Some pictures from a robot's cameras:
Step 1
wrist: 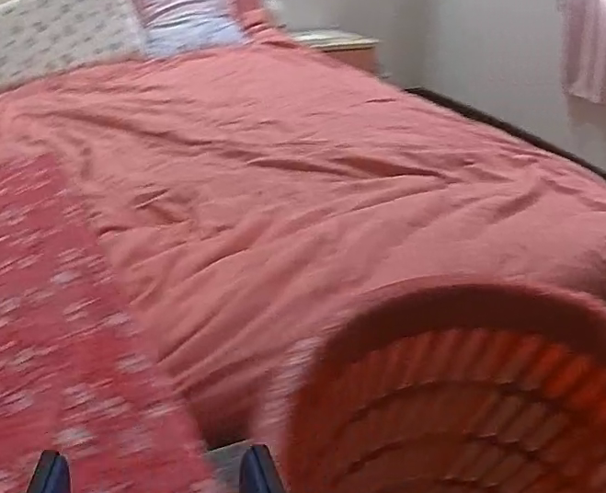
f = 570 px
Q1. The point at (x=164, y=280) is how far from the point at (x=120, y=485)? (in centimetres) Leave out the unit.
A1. 55.2

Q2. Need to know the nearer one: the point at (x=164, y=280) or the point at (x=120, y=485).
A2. point at (x=120, y=485)

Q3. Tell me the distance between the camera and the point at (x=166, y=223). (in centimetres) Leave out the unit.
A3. 90.2

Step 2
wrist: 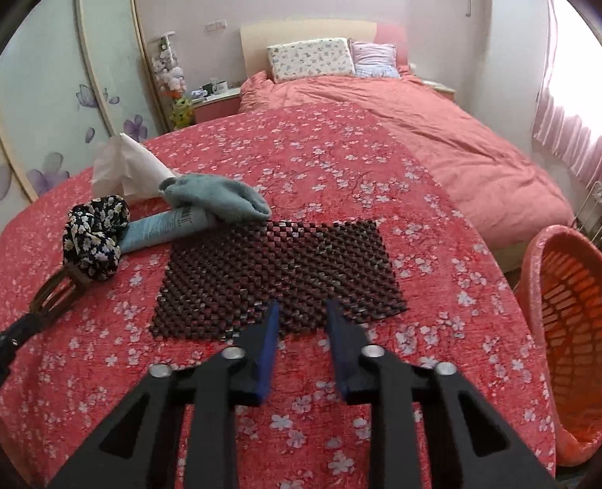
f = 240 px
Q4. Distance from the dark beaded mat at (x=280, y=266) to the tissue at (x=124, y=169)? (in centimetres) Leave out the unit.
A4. 18.5

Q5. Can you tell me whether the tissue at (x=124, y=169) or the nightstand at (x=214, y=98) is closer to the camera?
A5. tissue

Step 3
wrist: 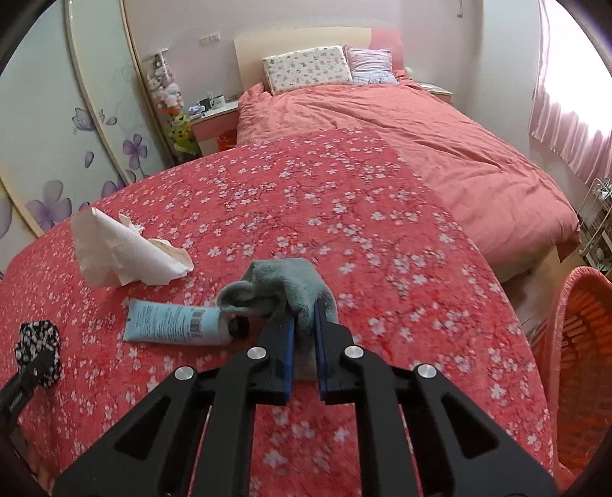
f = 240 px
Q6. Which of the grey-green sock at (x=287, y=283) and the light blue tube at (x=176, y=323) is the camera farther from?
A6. light blue tube

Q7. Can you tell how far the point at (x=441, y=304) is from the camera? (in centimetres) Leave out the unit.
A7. 14.3

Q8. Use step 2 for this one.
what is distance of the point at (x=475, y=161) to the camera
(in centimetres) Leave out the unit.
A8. 69.8

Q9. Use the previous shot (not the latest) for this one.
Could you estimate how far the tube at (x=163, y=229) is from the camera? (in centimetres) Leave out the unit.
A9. 16.4

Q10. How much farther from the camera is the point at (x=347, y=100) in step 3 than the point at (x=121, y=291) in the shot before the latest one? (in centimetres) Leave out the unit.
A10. 109.9

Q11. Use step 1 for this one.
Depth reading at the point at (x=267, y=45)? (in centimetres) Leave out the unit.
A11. 213.8

